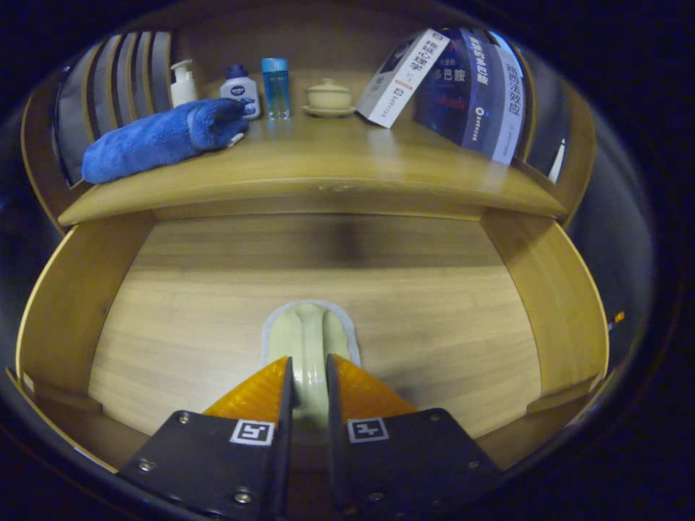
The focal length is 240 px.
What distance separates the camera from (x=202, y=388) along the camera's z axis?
135 millimetres

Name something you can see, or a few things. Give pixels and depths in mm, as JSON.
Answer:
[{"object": "countertop", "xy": [335, 171], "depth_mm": 149}]

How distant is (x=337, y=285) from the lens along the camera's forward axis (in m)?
0.227

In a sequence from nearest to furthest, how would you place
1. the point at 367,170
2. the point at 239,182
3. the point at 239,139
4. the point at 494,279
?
1. the point at 239,182
2. the point at 367,170
3. the point at 239,139
4. the point at 494,279

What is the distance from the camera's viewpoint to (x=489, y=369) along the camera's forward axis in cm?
17.4

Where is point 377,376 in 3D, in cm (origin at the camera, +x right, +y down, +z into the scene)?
(2.7, 10.5, 16.7)

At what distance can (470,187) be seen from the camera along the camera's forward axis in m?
0.161

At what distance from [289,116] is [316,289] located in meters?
0.314

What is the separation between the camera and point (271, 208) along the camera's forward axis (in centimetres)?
29.1

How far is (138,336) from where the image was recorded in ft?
0.493

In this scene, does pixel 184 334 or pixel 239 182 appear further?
pixel 184 334

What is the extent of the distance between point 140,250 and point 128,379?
0.198 meters

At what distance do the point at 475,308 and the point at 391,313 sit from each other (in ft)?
0.321

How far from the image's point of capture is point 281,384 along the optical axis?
9.5 cm

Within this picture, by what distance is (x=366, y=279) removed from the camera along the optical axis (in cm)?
23.6

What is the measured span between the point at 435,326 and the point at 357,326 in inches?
2.96

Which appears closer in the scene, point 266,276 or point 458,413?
point 458,413

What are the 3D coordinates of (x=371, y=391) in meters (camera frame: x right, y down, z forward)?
(0.014, 0.069, 0.094)
